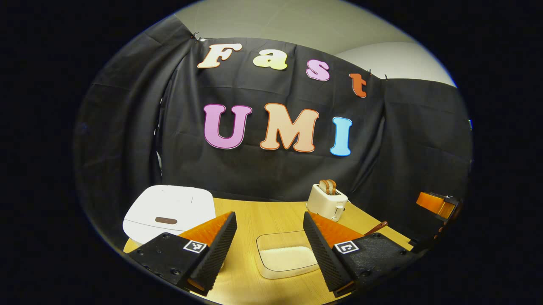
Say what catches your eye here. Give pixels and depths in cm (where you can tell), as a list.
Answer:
- closed rice cooker (169,209)
- rice tray (285,256): 32.9 cm

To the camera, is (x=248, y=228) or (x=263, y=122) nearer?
(x=248, y=228)

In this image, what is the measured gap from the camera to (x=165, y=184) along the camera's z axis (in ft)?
2.151

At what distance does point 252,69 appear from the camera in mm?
686

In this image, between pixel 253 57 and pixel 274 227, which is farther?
pixel 253 57

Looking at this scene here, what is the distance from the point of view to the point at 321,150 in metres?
0.785

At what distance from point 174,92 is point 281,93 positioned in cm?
67.5

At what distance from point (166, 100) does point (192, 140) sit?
363 mm

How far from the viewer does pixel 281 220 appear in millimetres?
572

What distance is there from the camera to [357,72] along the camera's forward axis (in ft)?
2.354

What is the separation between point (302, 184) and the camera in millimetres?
820

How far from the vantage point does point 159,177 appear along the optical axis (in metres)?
0.633

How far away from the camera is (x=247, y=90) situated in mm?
703

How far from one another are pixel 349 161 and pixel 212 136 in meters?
0.853

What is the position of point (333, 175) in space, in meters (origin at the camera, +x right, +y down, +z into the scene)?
(0.387, 0.146, 0.788)

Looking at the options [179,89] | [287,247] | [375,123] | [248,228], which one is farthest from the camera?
[375,123]

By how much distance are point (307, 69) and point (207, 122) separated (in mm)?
745

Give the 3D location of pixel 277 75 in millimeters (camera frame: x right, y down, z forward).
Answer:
(33, -557, 698)
